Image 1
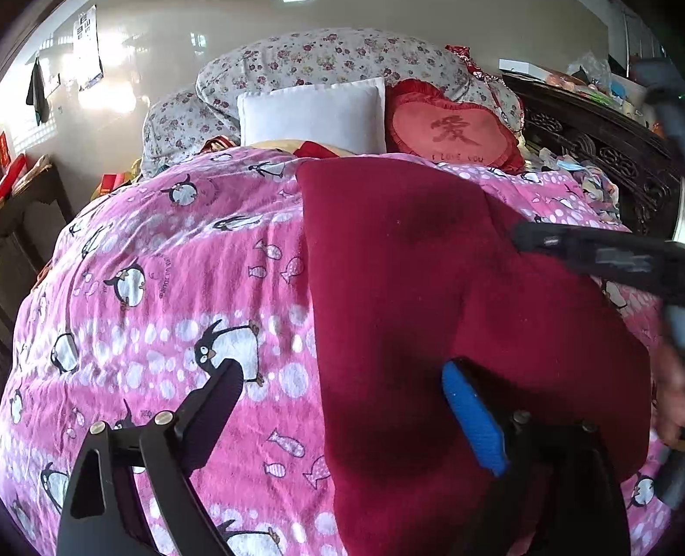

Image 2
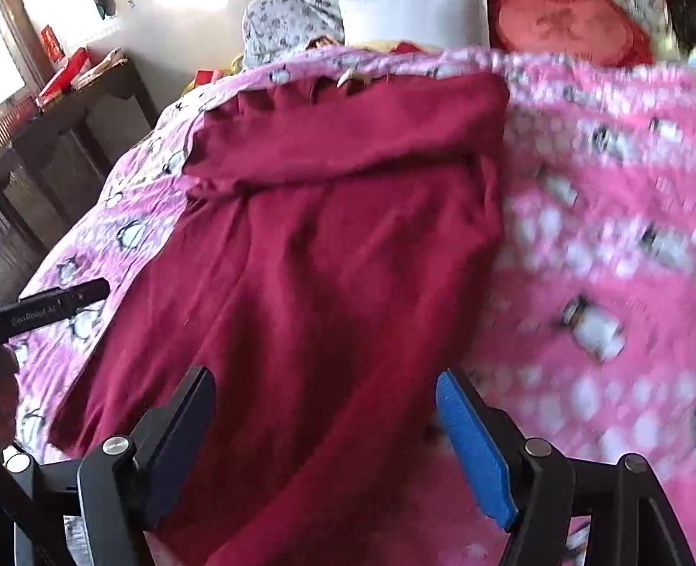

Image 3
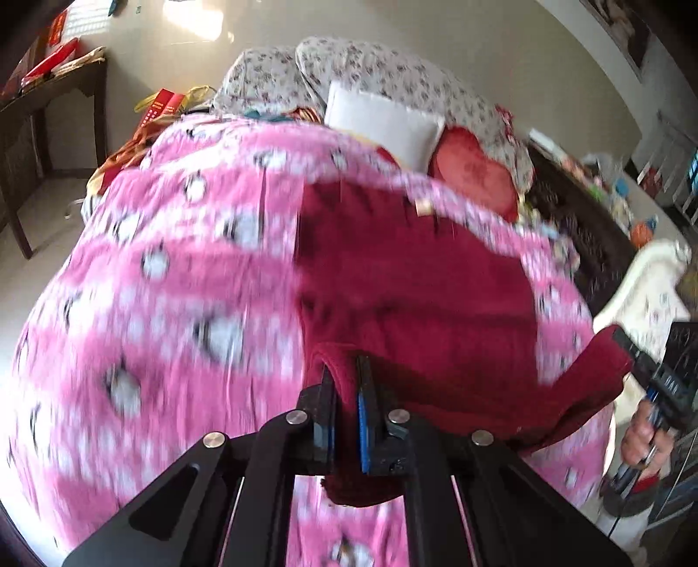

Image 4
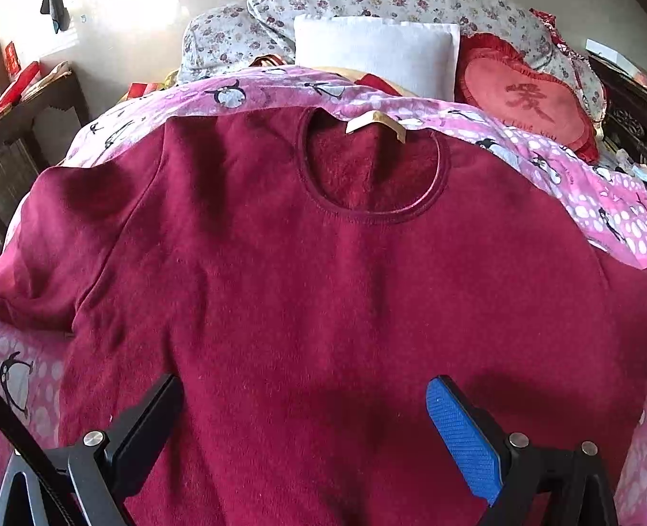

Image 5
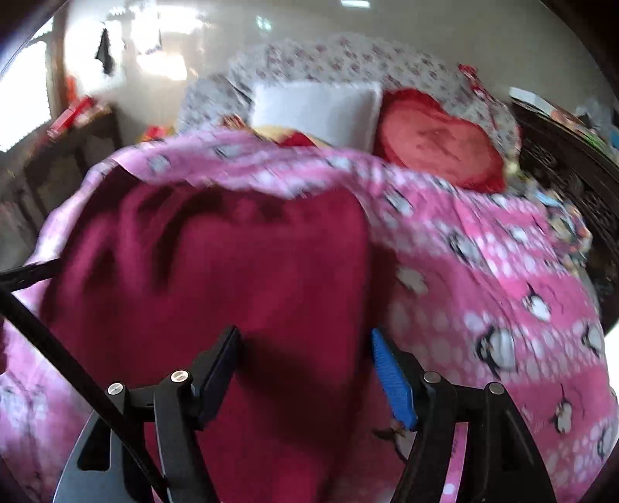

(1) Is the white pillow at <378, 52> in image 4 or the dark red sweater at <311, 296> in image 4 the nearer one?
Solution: The dark red sweater.
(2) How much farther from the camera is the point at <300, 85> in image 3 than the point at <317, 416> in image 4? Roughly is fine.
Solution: 23 inches.
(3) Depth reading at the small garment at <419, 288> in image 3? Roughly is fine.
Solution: Roughly 13 inches.
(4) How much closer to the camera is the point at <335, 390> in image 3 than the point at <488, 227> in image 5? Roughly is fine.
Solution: 6 inches.
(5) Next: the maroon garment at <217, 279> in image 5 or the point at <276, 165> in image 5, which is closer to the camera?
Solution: The maroon garment at <217, 279> in image 5.
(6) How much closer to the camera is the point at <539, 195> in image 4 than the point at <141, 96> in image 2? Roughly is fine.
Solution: 57 inches.
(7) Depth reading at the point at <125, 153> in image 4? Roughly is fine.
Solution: Roughly 8 inches.
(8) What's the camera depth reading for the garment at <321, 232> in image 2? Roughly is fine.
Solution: Roughly 12 inches.
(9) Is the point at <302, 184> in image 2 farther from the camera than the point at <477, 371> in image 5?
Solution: Yes.
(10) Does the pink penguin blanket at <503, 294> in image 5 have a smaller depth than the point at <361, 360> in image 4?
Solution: No.
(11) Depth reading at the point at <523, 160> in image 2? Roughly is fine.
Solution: Roughly 11 inches.
